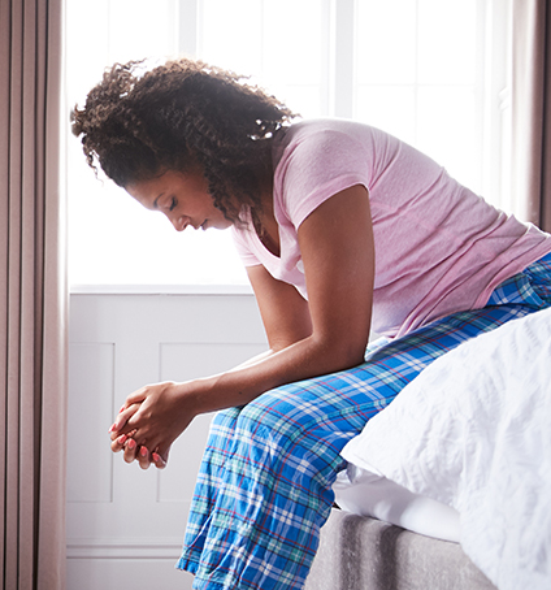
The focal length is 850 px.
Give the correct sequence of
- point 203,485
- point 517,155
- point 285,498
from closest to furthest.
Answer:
point 285,498 → point 203,485 → point 517,155

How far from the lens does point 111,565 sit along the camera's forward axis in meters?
2.48

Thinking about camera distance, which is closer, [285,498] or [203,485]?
[285,498]

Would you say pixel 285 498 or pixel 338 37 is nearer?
pixel 285 498

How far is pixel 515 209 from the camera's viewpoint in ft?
8.55

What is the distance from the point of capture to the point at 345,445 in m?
1.12

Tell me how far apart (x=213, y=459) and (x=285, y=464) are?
0.69ft

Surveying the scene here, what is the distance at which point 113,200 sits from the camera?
2.80m

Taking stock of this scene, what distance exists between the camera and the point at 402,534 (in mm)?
1068

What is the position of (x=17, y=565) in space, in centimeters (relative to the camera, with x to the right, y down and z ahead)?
(-73, 77, 235)

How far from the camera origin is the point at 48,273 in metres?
2.42

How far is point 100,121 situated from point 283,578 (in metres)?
0.76

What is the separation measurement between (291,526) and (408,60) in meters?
2.18

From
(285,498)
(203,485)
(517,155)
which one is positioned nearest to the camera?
(285,498)

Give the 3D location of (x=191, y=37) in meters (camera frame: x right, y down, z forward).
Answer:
(-0.27, -0.83, 2.79)

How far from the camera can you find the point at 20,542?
7.69 ft

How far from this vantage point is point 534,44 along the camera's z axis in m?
2.59

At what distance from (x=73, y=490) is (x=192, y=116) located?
1.54 m

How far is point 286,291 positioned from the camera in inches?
61.8

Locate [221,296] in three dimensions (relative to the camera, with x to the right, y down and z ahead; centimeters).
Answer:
(-17, 1, 261)

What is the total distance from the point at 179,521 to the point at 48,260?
87cm

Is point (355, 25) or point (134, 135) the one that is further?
point (355, 25)

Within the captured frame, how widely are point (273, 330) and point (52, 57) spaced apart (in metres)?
1.34
